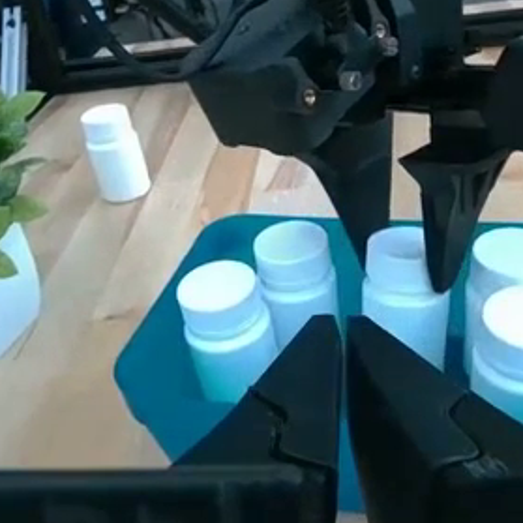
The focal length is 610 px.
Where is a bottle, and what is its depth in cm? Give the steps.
Pixel: (225, 313)
Edges: (188, 342), (269, 317)
Span in the image = √((269 − 188)² + (342 − 317)²) = 85 px
Real span ≈ 3.7 cm
Distance = focal length × real span ÷ span in the image = 610 × 3.7 ÷ 85 = 26.6 cm
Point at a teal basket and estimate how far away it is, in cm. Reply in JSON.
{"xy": [179, 417], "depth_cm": 23.8}
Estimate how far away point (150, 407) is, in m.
0.239
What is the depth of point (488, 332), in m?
0.226
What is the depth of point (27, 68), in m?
0.705
